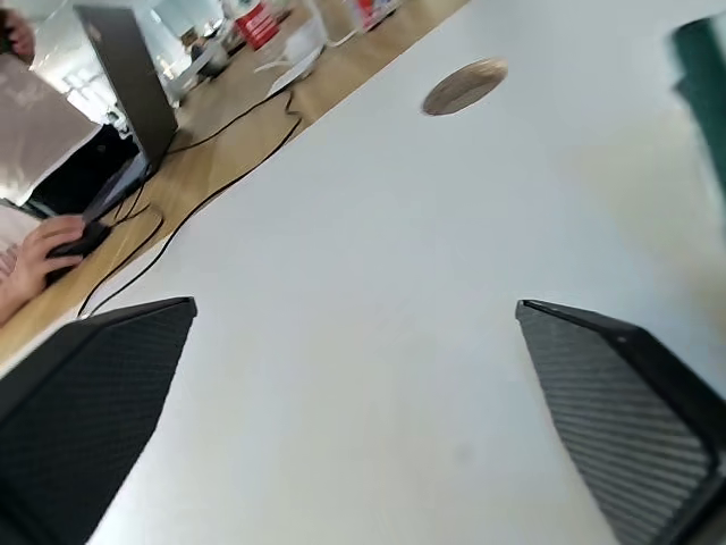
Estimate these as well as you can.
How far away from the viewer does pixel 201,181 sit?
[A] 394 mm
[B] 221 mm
[A] 394 mm
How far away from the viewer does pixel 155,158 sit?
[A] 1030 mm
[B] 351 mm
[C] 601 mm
[C] 601 mm
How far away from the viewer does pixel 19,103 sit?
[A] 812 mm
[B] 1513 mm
[A] 812 mm
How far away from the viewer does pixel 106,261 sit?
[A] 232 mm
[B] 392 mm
[B] 392 mm
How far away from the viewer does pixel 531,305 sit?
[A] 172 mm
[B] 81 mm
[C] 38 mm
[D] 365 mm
[B] 81 mm
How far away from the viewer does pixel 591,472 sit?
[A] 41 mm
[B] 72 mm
[B] 72 mm
